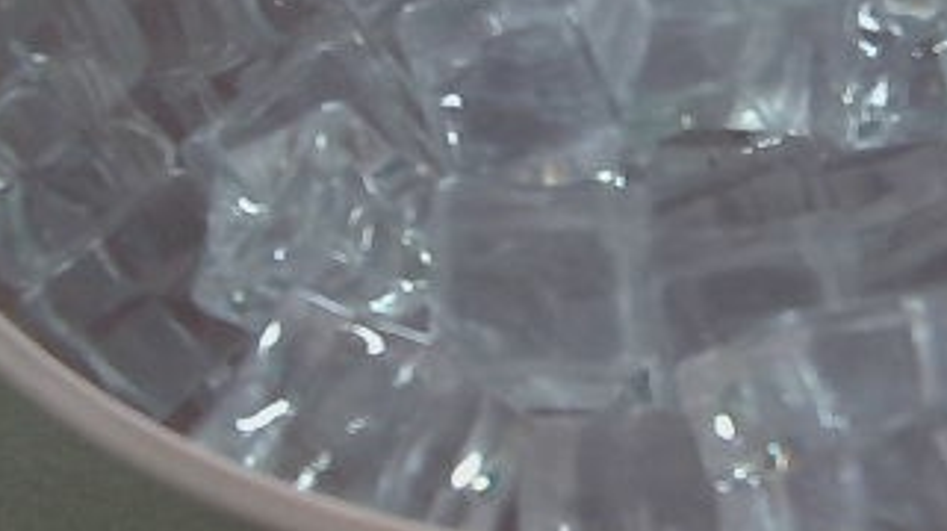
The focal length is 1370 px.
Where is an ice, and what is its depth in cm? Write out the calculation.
Location: (544, 320)
Opposite edges: (432, 293), (641, 293)
Apparent size = 641 - 432 = 209 px
Real size ~ 2.1 cm
Depth = focal length * real size / apparent size = 1370 * 2.1 / 209 = 13.8 cm
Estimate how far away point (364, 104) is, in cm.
16.2
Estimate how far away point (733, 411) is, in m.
0.129
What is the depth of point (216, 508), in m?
0.108
